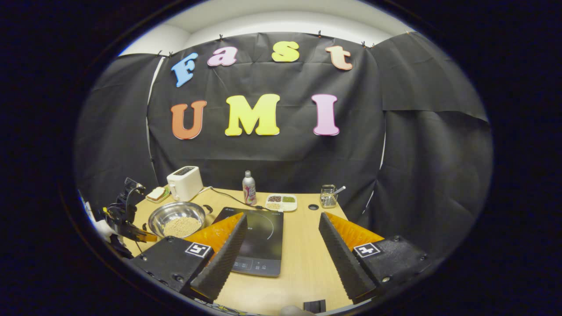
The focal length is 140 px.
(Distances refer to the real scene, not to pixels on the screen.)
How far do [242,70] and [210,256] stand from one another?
1058mm

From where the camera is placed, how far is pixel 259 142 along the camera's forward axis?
843 millimetres

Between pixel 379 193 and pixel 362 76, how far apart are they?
905 mm

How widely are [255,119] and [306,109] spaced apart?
30.9cm

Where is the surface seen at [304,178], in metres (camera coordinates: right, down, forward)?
(0.141, 0.119, 0.877)

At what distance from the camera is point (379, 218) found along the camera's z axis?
2.291ft

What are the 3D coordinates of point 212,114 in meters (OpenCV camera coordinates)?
(-0.453, -0.355, 0.796)

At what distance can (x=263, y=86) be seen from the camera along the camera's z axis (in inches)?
30.28

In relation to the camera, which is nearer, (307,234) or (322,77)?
(307,234)

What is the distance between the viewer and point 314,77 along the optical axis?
732mm

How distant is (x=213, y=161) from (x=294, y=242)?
0.746 metres

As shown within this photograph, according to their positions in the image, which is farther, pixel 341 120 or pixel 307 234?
pixel 341 120

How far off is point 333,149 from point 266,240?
0.666 metres

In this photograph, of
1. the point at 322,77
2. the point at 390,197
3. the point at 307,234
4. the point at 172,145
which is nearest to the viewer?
the point at 307,234

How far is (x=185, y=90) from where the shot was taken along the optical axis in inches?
28.01

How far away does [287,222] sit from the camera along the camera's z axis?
21.08 inches

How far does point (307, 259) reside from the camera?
34.0cm

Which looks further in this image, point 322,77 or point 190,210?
point 322,77

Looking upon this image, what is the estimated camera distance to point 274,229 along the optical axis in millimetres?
443

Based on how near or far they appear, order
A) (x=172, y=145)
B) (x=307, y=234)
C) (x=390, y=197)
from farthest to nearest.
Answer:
(x=172, y=145), (x=390, y=197), (x=307, y=234)

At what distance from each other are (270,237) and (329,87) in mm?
937

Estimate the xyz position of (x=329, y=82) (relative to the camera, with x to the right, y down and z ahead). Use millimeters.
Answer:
(304, -571, 726)

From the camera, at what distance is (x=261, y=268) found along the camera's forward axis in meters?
0.271
